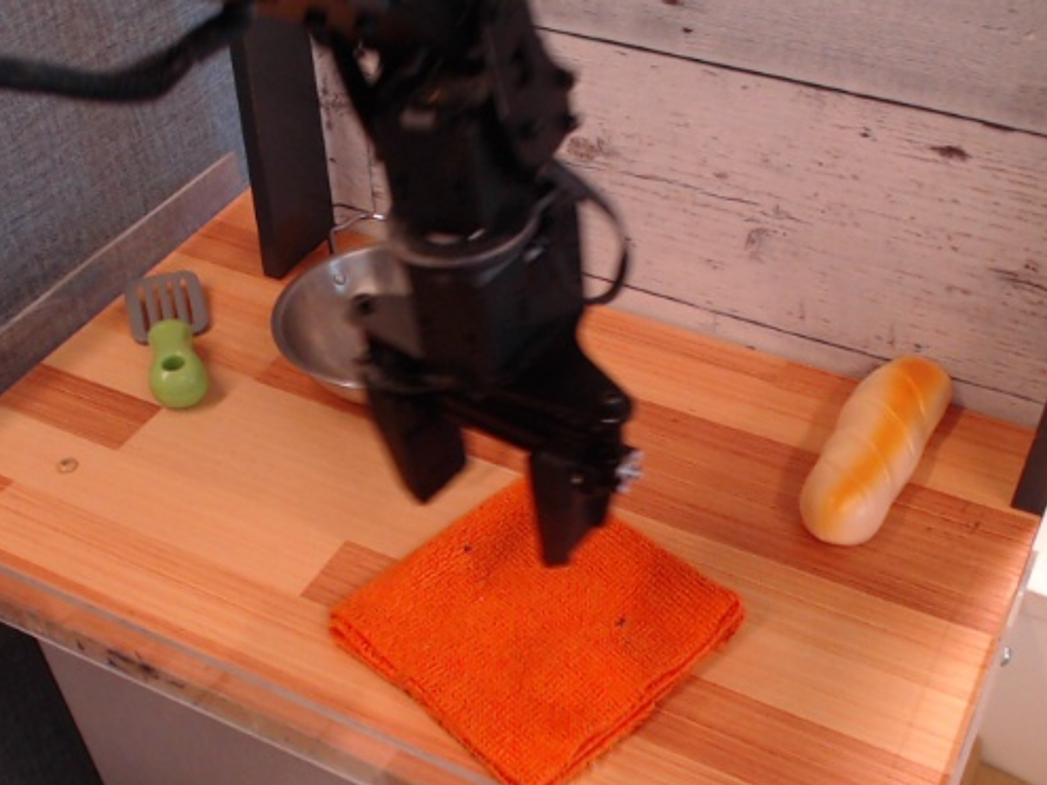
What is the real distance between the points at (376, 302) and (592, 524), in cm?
9.5
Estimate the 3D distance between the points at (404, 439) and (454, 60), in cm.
12.1
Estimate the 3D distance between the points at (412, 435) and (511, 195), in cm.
9.7
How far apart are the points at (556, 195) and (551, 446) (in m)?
0.068
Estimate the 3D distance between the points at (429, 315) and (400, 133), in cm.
5.7
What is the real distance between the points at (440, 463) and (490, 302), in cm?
9.2
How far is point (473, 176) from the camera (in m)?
0.314
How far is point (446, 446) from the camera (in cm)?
42.1
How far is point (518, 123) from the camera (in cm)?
30.8
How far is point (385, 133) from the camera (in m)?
0.316
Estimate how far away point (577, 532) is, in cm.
39.5
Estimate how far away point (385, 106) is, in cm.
31.3
